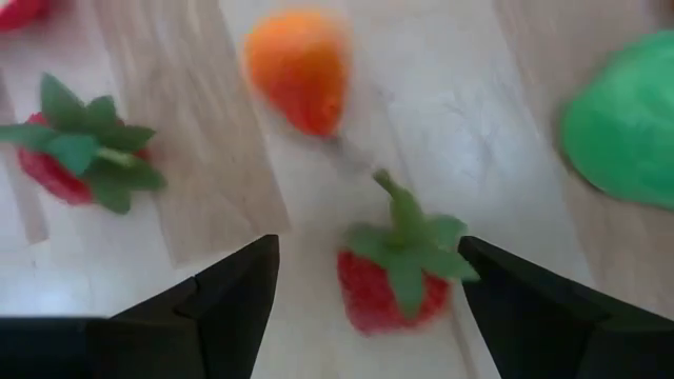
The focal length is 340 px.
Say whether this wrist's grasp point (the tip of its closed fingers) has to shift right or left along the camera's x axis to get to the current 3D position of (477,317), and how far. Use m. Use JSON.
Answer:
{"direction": "right", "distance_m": 0.028}

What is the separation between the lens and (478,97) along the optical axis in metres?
0.11

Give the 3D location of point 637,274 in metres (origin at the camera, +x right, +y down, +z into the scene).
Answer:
(0.093, 0.026, 0.105)

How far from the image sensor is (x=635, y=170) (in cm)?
9.2

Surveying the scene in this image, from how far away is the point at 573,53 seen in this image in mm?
108

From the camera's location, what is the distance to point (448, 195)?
0.11 metres

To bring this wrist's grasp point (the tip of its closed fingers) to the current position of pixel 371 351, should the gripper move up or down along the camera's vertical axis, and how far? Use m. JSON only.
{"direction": "down", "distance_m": 0.035}

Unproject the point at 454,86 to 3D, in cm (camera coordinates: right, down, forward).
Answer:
(3.8, -3.4, 11.2)

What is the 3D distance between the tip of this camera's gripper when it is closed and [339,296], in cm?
2.1

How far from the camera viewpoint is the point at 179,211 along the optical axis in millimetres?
122

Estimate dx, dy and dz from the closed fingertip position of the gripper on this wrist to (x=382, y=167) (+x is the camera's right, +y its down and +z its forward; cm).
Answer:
(0.4, -2.6, 0.5)

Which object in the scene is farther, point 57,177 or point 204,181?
point 204,181

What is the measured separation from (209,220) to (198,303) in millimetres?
62

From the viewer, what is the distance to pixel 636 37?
106 millimetres

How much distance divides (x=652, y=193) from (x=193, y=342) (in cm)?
12.2

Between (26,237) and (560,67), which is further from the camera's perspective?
(26,237)

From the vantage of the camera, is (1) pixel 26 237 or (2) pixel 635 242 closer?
(2) pixel 635 242

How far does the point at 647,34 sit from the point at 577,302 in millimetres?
96

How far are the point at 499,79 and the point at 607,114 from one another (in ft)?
0.10

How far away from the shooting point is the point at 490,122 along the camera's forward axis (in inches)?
4.35

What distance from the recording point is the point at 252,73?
0.382ft

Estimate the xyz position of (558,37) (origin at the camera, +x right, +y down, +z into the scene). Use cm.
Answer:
(7.1, -4.9, 10.8)

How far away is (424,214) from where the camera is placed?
0.11m

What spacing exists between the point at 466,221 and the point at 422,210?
0.01 metres

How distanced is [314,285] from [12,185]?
4.81 inches
